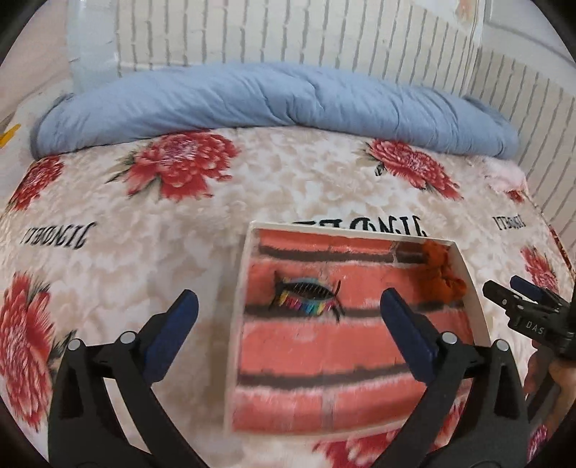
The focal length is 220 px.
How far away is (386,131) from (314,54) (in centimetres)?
50.5

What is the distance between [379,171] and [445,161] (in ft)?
1.201

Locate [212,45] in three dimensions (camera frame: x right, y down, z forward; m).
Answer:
(-0.303, -0.735, 0.626)

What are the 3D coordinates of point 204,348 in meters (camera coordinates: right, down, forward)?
(-0.085, 0.121, 0.192)

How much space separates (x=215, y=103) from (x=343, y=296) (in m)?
0.505

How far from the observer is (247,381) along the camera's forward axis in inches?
6.92

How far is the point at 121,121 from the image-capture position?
1.351 feet

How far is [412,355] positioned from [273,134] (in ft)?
1.746

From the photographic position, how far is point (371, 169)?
0.458 meters

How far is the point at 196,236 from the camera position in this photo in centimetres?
28.6

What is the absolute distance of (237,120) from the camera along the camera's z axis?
0.504m

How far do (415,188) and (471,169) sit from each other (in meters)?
0.464

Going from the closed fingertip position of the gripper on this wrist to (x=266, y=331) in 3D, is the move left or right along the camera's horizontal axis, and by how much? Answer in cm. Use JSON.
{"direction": "left", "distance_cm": 2.2}

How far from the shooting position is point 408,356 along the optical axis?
7.2 cm

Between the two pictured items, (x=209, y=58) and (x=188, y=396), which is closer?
(x=188, y=396)

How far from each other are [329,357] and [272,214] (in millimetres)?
214

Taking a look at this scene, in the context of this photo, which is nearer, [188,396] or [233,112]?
[188,396]

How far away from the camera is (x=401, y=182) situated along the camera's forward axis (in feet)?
1.417

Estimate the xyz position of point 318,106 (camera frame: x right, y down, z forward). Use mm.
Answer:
(78, -317, 510)

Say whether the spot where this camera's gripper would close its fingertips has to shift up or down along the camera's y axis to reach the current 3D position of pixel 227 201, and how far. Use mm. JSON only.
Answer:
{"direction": "up", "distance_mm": 79}

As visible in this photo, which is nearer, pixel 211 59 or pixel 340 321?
pixel 340 321

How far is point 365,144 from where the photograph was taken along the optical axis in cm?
54.9

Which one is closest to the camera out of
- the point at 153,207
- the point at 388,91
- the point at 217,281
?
the point at 217,281

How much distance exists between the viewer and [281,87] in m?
0.482

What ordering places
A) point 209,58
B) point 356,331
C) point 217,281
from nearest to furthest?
point 356,331, point 217,281, point 209,58

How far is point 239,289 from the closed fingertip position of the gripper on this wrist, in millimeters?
96

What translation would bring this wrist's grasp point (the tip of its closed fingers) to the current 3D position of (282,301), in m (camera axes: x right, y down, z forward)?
(-0.006, 0.042, 0.099)
